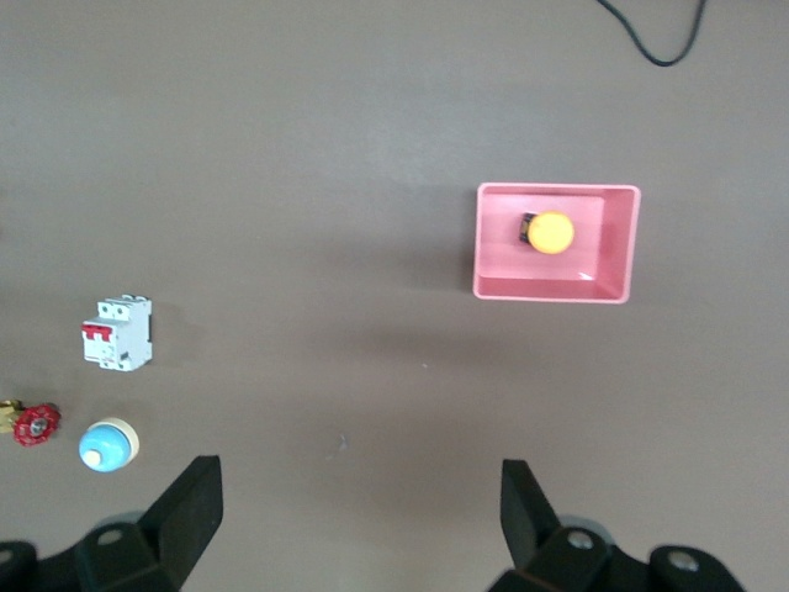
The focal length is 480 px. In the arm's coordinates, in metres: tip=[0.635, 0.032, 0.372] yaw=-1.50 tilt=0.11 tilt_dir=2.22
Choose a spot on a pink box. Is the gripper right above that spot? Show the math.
Pink box: at (593, 271)
Where the gripper would land: (417, 291)
Offset right in the image ≈ 0.190 m
Offset up in the image ≈ 0.022 m
Image right, in the arm's axes = (cos(yaw), sin(yaw)) = (cos(-1.50), sin(-1.50)) = (0.071, -0.997)
Image up, in the arm's axes = (-sin(yaw), cos(yaw)) = (0.997, 0.071)
Move = offset right × image right + offset up × image up = 0.190 × (0.071, -0.997) + 0.022 × (0.997, 0.071) = (0.035, -0.188) m
Target = tip + move = (0.635, 0.032) + (0.035, -0.188) = (0.670, -0.156) m
Distance to move = √(0.035² + (-0.188)²) = 0.191 m
Lined up (within 0.02 m)? 0.191 ≥ 0.02, so no
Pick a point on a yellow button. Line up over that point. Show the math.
Yellow button: at (551, 231)
Where the gripper would land: (417, 291)
Offset right in the image ≈ 0.124 m
Offset up in the image ≈ 0.069 m
Image right, in the arm's axes = (cos(yaw), sin(yaw)) = (cos(-1.50), sin(-1.50)) = (0.071, -0.997)
Image up, in the arm's axes = (-sin(yaw), cos(yaw)) = (0.997, 0.071)
Move = offset right × image right + offset up × image up = 0.124 × (0.071, -0.997) + 0.069 × (0.997, 0.071) = (0.078, -0.119) m
Target = tip + move = (0.635, 0.032) + (0.078, -0.119) = (0.713, -0.087) m
Distance to move = √(0.078² + (-0.119)²) = 0.142 m
Lined up before the move (within 0.02 m)? 0.142 ≥ 0.02, so no
